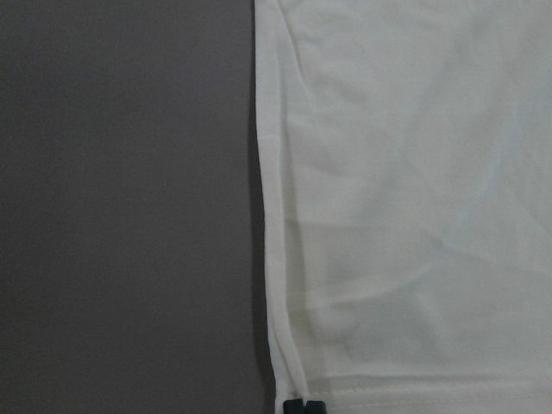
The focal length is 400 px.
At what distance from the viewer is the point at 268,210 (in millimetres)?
170

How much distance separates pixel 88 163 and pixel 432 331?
6.38 inches

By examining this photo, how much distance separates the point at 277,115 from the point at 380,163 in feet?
0.165

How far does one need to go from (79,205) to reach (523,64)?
0.208 metres

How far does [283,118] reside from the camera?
173mm

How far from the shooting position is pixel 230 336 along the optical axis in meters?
0.165

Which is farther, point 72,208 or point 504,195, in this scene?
point 504,195

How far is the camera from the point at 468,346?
17.7 cm

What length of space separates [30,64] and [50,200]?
5.6 centimetres

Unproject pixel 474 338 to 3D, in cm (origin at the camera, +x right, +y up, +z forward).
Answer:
(8.8, -5.7, 17.7)

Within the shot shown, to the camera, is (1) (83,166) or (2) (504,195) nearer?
(1) (83,166)

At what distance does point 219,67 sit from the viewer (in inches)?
6.73

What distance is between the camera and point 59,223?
161 mm

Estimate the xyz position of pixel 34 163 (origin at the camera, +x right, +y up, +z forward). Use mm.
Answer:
(-97, 18, 161)

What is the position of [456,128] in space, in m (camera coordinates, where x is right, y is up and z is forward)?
(0.082, 0.037, 0.183)

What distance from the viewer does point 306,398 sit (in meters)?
0.160

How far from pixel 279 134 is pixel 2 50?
118mm

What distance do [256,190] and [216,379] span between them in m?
0.079

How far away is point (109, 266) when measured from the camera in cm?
16.2

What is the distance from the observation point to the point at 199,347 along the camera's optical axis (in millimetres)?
164
